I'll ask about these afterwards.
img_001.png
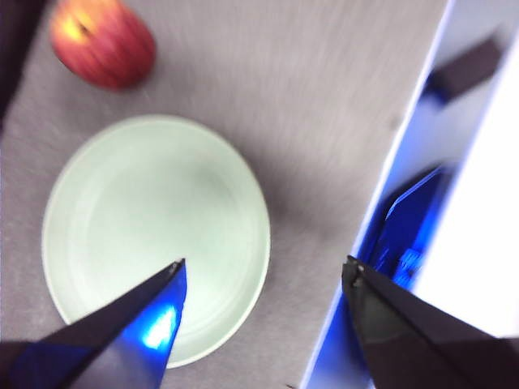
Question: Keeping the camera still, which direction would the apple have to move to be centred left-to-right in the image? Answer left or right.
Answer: right

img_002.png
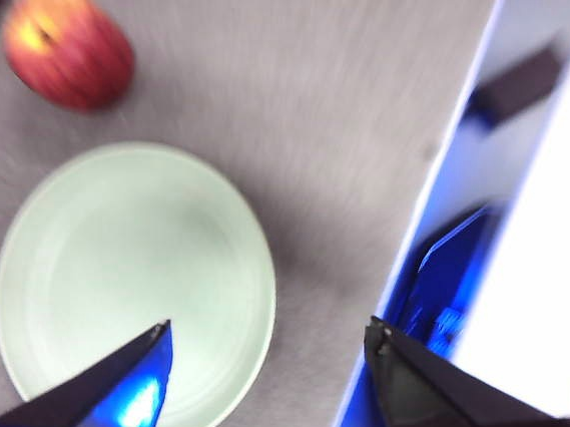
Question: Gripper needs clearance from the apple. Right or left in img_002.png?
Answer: right

